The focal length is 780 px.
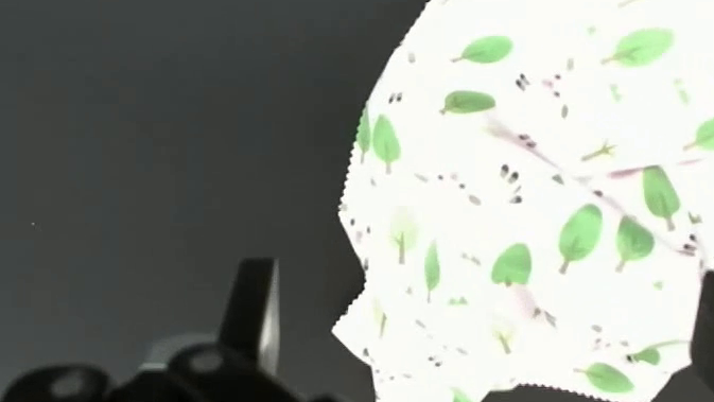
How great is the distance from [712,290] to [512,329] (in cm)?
12.4

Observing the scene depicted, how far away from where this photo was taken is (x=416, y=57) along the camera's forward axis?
0.892ft

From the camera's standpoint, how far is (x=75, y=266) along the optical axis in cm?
34.4

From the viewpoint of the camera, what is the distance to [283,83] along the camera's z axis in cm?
29.6

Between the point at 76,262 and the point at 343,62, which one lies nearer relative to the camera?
the point at 343,62

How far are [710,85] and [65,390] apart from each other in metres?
0.229

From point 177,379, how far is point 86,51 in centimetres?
22.8

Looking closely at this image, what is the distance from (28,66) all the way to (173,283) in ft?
0.355

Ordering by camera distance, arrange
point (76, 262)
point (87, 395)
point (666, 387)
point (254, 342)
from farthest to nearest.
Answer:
point (76, 262), point (666, 387), point (254, 342), point (87, 395)

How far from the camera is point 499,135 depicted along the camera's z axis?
263mm

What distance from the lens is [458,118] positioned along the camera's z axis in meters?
0.265

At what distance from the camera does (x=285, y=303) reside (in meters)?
0.331

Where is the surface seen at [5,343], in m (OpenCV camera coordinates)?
(-0.167, 0.068, 0.368)

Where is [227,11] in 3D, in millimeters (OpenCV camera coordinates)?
(-49, -71, 290)

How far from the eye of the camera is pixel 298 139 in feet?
0.995

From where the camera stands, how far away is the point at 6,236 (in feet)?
1.133

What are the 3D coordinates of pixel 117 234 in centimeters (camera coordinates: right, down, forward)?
(-10.4, 1.5, 33.4)

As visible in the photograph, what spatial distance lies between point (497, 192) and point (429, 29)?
0.208ft

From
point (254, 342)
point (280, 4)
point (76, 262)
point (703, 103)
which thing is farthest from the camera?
point (76, 262)

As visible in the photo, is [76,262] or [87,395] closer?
[87,395]

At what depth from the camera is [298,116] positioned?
300 mm
